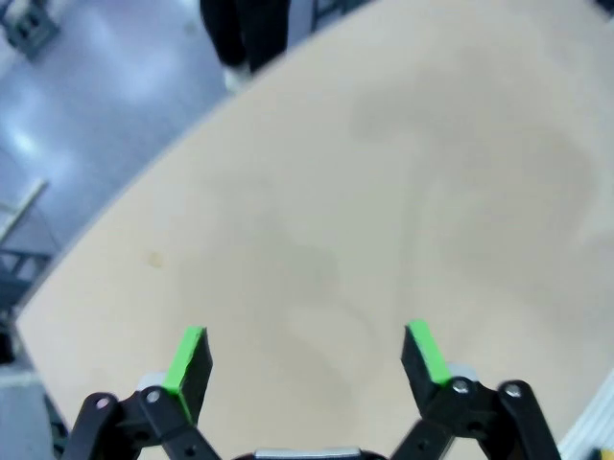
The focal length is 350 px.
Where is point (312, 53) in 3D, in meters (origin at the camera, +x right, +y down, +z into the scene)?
(0.009, -0.249, 0.430)

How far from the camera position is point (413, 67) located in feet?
1.35

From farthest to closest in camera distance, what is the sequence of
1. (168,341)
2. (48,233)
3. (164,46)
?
(164,46) > (48,233) > (168,341)

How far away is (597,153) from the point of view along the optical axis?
1.191ft

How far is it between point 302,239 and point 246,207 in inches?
2.90

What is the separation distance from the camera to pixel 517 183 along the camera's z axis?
36.4 centimetres

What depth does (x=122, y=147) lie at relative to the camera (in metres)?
1.48

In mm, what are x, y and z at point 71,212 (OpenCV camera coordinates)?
(-1139, -115, 1427)

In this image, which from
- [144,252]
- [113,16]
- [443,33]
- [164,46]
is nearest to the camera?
[144,252]

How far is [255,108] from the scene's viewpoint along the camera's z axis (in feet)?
1.36

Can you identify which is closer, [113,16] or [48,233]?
[48,233]

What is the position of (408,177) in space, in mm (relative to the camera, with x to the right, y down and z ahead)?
(115, -65, 376)

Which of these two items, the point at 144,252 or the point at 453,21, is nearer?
the point at 144,252

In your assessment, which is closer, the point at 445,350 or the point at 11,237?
the point at 445,350

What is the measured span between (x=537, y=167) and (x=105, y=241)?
0.56 m

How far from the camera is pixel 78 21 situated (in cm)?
182.0

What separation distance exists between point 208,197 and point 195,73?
4.748 feet

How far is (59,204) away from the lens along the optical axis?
144.4 centimetres

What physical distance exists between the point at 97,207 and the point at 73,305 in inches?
49.46

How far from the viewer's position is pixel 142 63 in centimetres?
160.0

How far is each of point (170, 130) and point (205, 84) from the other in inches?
11.17

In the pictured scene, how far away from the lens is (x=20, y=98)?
5.568 feet

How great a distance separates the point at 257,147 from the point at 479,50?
1.158 ft
